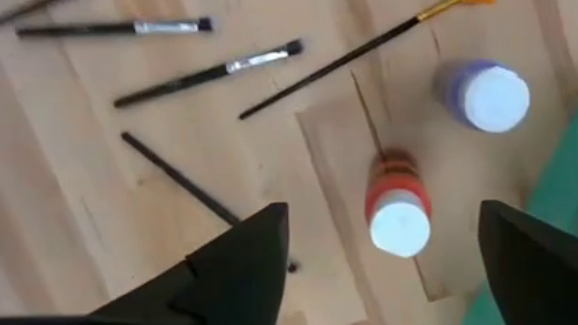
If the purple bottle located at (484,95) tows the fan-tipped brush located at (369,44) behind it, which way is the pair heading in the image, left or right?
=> Right
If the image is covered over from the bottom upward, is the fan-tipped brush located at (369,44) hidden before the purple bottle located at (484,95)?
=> No
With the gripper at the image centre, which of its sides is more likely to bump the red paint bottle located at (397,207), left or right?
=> Right
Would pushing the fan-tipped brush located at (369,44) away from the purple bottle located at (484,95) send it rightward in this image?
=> No
